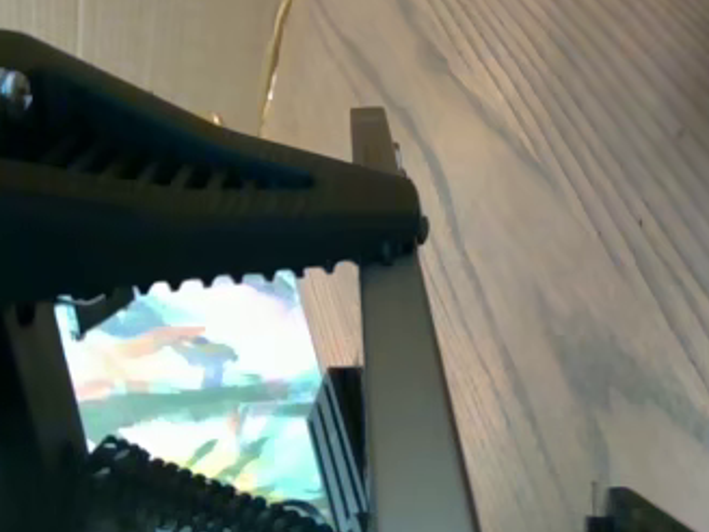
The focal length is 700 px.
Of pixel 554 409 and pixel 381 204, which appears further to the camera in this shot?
pixel 554 409

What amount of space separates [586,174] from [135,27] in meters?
0.506

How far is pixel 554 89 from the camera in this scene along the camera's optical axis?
0.907 ft

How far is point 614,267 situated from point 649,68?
0.065 meters

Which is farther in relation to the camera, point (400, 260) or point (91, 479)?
point (91, 479)

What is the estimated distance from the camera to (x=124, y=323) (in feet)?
2.889

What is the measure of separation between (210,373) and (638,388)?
812 millimetres

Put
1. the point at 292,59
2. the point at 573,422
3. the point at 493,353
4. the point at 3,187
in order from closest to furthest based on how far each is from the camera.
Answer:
the point at 3,187
the point at 573,422
the point at 493,353
the point at 292,59

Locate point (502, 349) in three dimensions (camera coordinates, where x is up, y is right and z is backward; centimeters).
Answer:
(-3.6, 6.3, -29.9)

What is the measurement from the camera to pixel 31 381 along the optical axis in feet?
0.446

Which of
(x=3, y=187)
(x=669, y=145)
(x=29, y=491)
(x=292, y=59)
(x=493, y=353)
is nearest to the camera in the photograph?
(x=3, y=187)

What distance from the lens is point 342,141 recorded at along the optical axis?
493mm

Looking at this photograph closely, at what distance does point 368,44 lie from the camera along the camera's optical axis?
0.459 meters

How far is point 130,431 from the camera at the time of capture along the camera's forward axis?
102.2 centimetres

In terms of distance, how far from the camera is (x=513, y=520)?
283 mm

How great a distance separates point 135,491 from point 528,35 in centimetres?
23.5

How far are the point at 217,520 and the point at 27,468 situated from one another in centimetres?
4.0

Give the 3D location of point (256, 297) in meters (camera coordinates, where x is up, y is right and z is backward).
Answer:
(-0.041, -0.126, -0.898)

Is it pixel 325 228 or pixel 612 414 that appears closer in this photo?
pixel 325 228

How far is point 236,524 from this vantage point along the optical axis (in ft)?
0.482

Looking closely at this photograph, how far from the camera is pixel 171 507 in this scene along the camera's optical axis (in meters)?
0.151

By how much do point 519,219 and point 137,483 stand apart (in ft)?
0.633

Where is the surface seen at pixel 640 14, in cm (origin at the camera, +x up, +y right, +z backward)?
(8.2, 9.4, -23.6)
